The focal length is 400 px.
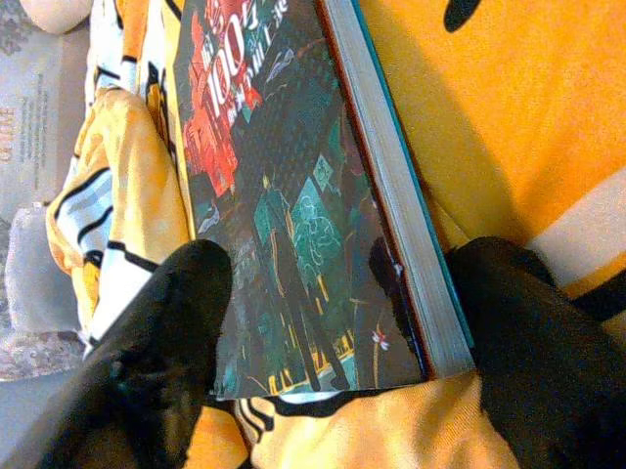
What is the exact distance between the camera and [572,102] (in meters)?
0.076

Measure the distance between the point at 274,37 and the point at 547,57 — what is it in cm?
8.2

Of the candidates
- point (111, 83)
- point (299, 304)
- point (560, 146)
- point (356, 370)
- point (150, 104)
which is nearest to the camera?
point (560, 146)

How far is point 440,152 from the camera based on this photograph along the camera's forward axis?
10.0 centimetres

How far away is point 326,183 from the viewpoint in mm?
108

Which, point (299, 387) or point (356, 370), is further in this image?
point (299, 387)

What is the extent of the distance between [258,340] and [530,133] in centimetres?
11.8

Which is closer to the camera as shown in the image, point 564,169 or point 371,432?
point 564,169

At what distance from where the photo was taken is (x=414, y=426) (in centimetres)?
9.8

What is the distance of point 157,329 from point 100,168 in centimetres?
33.5

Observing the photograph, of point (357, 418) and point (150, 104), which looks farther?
point (150, 104)

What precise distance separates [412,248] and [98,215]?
318 millimetres

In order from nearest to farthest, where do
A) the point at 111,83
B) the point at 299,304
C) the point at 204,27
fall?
1. the point at 299,304
2. the point at 204,27
3. the point at 111,83

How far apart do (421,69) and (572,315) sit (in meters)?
0.067

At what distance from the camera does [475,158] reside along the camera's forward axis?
0.311 feet

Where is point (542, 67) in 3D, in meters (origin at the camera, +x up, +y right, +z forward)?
(0.033, 0.047, 0.079)

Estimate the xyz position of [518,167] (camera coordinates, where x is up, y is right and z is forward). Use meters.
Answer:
(0.014, 0.046, 0.088)

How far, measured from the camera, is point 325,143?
0.107 metres

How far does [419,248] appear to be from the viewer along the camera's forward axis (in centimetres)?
8.6

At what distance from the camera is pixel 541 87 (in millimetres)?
80

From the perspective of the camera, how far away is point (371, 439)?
0.112 meters

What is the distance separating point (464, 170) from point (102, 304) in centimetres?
23.7

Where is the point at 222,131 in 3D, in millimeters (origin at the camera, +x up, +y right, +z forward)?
(45, -40, 178)
